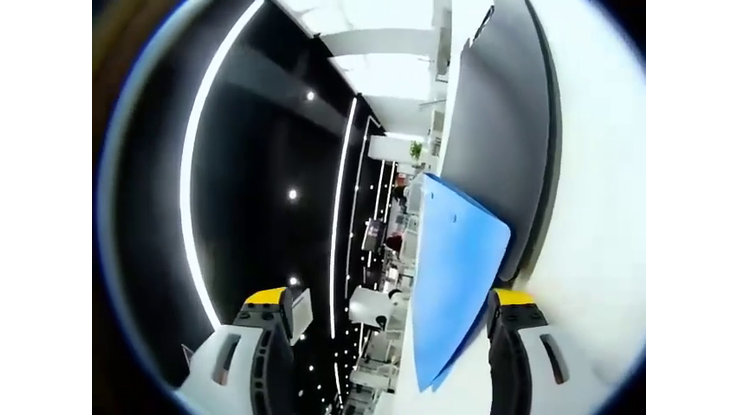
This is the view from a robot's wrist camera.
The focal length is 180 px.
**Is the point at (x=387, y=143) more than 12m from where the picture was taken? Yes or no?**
no

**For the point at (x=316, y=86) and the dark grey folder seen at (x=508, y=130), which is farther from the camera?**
The point at (x=316, y=86) lies farther out.

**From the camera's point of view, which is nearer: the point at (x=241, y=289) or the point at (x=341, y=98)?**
Should be the point at (x=241, y=289).

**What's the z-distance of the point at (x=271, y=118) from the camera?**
The point at (x=271, y=118) sits about 1.94m away.

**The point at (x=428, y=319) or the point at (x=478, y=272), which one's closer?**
It looks like the point at (x=478, y=272) is nearer.

